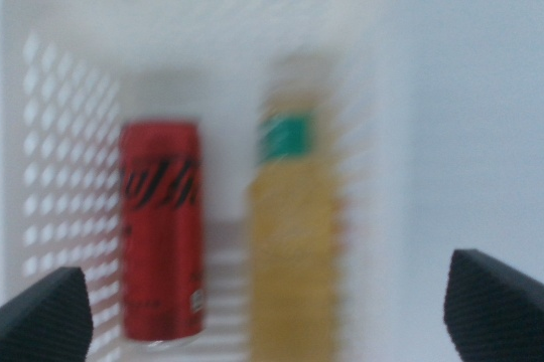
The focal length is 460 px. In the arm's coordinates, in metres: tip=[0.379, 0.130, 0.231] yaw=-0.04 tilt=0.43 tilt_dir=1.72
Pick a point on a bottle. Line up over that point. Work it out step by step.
Bottle: at (292, 190)
Going straight down, the gripper lands at: (279, 239)
Error right in the image ≈ 0.009 m
Error up in the image ≈ 0.028 m
Image right, in the arm's axes = (cos(yaw), sin(yaw)) = (cos(-0.04), sin(-0.04)) = (0.999, -0.040)
Image up, in the arm's axes = (-sin(yaw), cos(yaw)) = (0.040, 0.999)
Move = error right × image right + error up × image up = 0.009 × (0.999, -0.040) + 0.028 × (0.040, 0.999) = (0.010, 0.028) m
Goal = tip + move = (0.379, 0.130) + (0.010, 0.028) = (0.389, 0.158) m
Distance to move = √(0.010² + 0.028²) = 0.030 m
Lined up already (within 0.02 m)? 0.030 ≥ 0.02, so no
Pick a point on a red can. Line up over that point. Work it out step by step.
Red can: at (160, 141)
Going straight down, the gripper lands at: (279, 239)
Error right in the image ≈ -0.070 m
Error up in the image ≈ 0.062 m
Image right, in the arm's axes = (cos(yaw), sin(yaw)) = (cos(-0.04), sin(-0.04)) = (0.999, -0.040)
Image up, in the arm's axes = (-sin(yaw), cos(yaw)) = (0.040, 0.999)
Move = error right × image right + error up × image up = -0.070 × (0.999, -0.040) + 0.062 × (0.040, 0.999) = (-0.067, 0.065) m
Goal = tip + move = (0.379, 0.130) + (-0.067, 0.065) = (0.312, 0.195) m
Distance to move = √((-0.067)² + 0.065²) = 0.093 m
Lined up already (within 0.02 m)? 0.093 ≥ 0.02, so no
